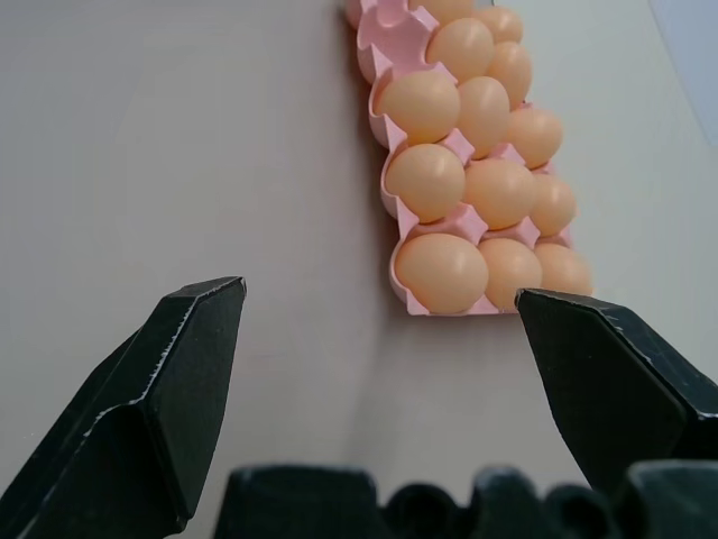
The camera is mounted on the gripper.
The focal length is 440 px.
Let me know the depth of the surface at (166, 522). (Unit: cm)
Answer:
6.6 cm
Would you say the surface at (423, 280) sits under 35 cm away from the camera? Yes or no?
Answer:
yes
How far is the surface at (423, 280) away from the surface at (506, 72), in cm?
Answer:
16.3 cm
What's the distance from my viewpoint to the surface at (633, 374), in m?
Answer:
0.064 m
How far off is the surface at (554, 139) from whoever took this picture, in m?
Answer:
0.281 m
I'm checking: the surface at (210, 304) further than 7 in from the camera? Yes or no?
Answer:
no
